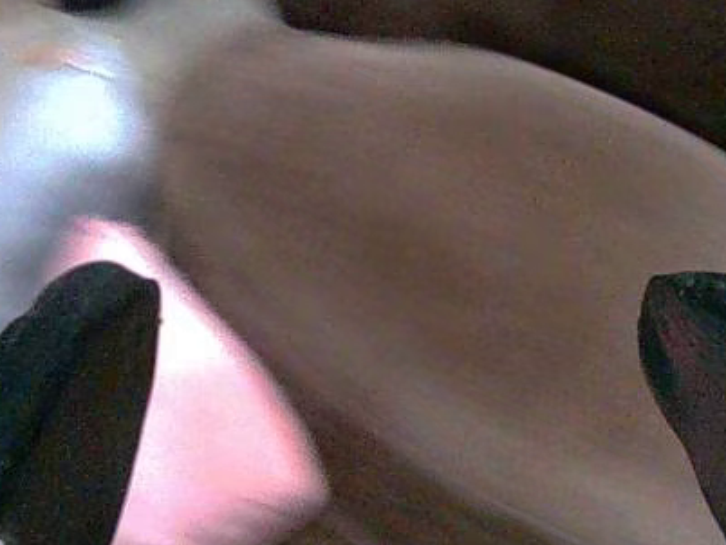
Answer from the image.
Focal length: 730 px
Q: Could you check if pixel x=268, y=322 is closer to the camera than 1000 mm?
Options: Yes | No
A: Yes
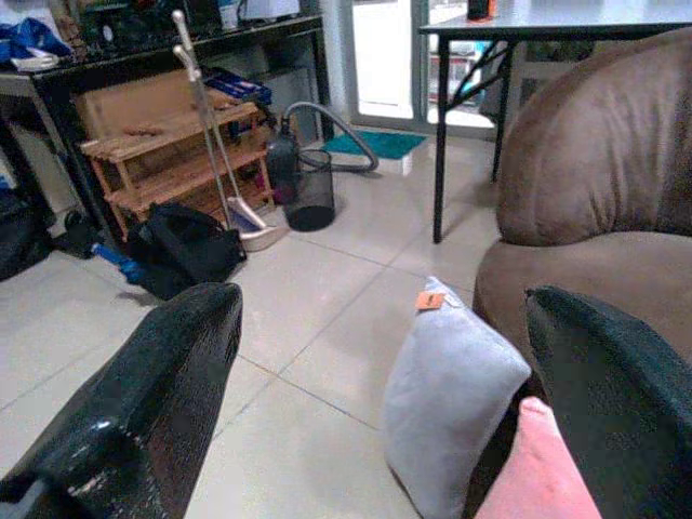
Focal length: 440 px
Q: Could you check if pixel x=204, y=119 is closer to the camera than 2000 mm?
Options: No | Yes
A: Yes
